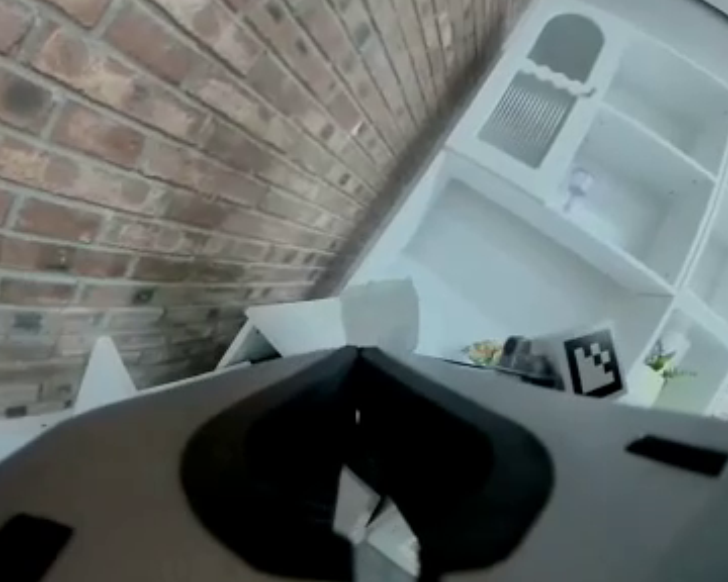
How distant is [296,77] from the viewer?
0.39 meters

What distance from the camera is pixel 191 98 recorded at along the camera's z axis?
29.1 cm

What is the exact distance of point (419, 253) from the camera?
1.05 meters

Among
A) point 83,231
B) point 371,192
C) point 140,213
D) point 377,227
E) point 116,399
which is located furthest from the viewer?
point 377,227

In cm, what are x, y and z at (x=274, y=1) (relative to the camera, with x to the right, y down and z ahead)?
(-11.6, -35.8, 26.1)

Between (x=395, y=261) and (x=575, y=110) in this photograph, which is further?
(x=395, y=261)

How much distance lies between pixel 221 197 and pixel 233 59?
0.22 meters

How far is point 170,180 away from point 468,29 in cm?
89.1

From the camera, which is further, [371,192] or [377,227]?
[377,227]

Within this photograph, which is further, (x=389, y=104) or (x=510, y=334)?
(x=510, y=334)

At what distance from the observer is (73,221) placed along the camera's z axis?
0.28 metres

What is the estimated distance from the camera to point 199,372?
0.81 metres

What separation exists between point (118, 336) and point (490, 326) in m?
0.98

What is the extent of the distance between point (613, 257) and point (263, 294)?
0.90m

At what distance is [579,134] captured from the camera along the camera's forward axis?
2.018 ft

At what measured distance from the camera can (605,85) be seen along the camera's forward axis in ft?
1.86

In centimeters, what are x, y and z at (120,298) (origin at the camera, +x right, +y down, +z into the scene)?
(-39.1, 3.4, 42.7)

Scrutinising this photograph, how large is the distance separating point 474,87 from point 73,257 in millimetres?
1255

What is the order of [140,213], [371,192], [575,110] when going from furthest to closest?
1. [371,192]
2. [575,110]
3. [140,213]

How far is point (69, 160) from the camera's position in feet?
0.76

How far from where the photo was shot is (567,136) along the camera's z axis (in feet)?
2.05

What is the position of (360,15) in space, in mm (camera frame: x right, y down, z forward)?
(-1, -455, 374)

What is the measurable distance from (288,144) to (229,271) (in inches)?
11.69
